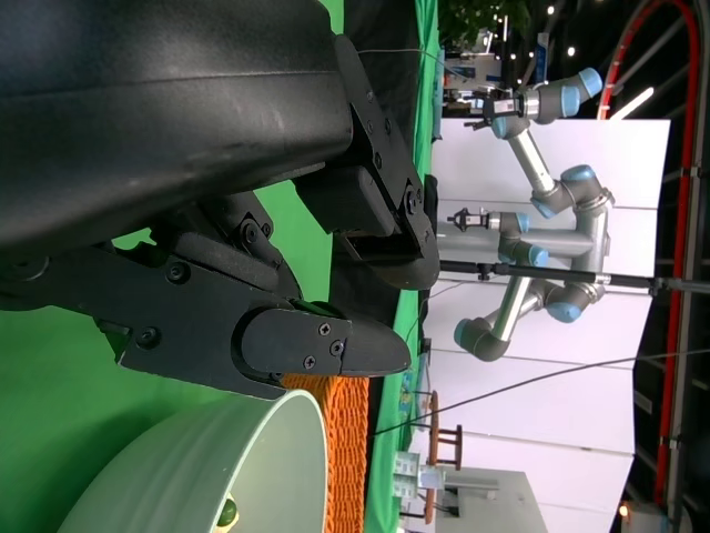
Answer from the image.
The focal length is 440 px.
How far from the camera would you say point <622, 208> is? Reply in plain English. The range from the camera to point <622, 208> is 6.6 ft.
please estimate depth for point <486, 466>
Reply in plain English. The camera sees point <486, 466> at a depth of 7.3 ft.
quick q: point <651, 102> under 30 ft from the cam? Return a boolean. True
